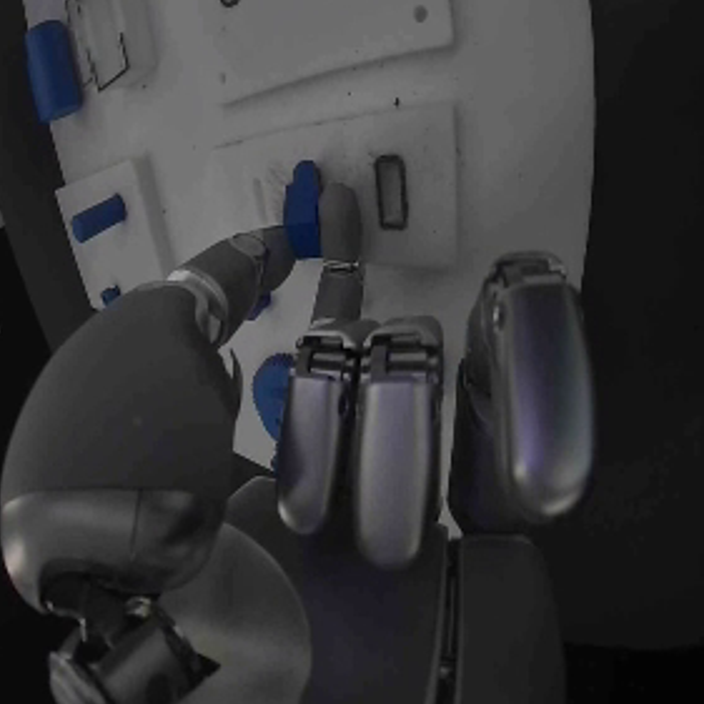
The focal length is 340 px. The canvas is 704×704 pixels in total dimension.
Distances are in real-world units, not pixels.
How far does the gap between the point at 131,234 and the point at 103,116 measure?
2.97 inches

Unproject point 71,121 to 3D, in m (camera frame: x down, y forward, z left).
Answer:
(-0.148, 0.184, 0.223)

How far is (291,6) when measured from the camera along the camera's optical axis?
102 millimetres

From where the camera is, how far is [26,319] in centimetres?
83.1

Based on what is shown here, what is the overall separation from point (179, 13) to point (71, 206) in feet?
0.599

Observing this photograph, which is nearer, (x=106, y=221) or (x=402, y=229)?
(x=402, y=229)

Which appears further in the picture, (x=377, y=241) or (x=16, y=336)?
(x=16, y=336)

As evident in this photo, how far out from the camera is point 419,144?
0.375 ft

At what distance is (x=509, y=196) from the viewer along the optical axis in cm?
11.9

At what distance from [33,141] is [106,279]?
189 mm

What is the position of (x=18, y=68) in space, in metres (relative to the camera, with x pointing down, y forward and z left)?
(-0.236, 0.186, 0.343)

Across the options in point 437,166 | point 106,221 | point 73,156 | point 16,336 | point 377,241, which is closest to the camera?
point 437,166

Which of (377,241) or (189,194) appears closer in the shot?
(377,241)

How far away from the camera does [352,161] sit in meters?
0.126

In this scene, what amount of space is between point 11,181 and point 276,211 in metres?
0.475

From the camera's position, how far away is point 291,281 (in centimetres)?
17.5

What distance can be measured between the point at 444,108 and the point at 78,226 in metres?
0.208

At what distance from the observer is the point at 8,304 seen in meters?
0.766

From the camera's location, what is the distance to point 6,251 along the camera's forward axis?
74.4 cm

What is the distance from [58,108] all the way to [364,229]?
0.749 ft

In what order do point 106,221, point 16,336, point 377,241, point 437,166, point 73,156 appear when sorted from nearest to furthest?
point 437,166, point 377,241, point 106,221, point 73,156, point 16,336

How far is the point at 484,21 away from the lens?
0.093 meters

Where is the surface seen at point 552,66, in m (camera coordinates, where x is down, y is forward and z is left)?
(-0.073, 0.092, -0.074)
